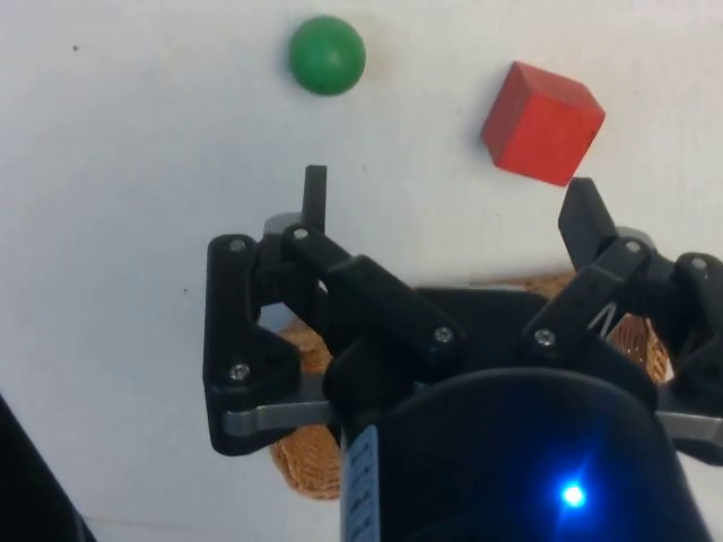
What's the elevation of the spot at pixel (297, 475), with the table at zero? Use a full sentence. The spot at pixel (297, 475) is 61 millimeters above the table.
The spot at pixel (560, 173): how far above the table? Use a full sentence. Measured up from the table, the spot at pixel (560, 173) is at 50 millimeters.
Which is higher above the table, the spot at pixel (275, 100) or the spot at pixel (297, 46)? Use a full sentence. The one that's higher is the spot at pixel (297, 46).
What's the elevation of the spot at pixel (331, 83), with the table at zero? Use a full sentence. Measured up from the table, the spot at pixel (331, 83) is at 40 millimeters.
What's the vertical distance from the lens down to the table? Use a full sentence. The camera is 417 millimeters above the table.
